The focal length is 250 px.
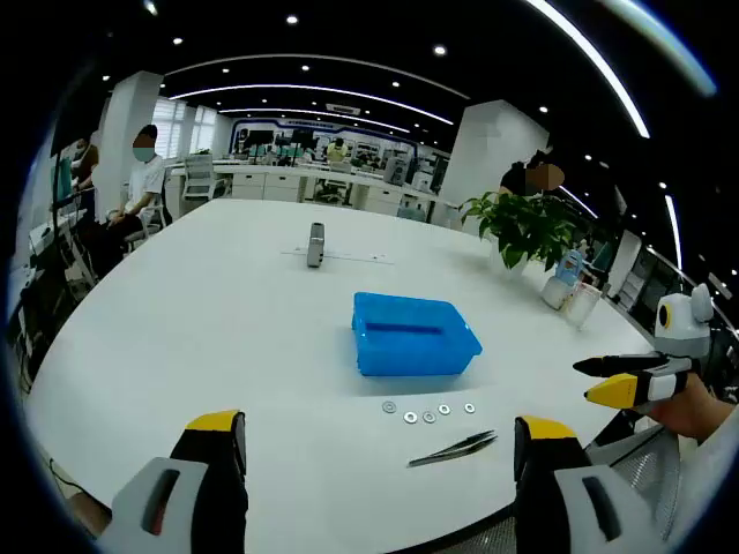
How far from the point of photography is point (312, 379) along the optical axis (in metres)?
0.322

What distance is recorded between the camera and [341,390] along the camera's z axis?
316mm

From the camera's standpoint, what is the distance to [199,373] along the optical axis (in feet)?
0.867

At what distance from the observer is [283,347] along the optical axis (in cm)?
36.3

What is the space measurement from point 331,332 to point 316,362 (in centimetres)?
8.4

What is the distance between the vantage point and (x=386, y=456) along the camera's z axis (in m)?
0.236

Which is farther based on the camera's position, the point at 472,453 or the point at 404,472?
the point at 472,453

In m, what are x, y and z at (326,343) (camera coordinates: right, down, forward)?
(-0.094, 0.077, 0.399)

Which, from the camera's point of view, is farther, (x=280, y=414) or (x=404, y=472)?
(x=280, y=414)

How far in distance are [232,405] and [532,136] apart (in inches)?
149.95

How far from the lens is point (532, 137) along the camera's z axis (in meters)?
2.278

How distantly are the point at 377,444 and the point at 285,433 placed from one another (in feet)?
0.355

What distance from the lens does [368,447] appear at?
0.244 meters

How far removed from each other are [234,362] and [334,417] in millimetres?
171

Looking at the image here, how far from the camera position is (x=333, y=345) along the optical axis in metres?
0.398

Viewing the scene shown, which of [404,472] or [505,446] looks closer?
[404,472]

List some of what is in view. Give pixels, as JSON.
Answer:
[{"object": "washers", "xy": [428, 417]}]

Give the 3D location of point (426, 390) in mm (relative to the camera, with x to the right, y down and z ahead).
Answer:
(68, 141, 346)
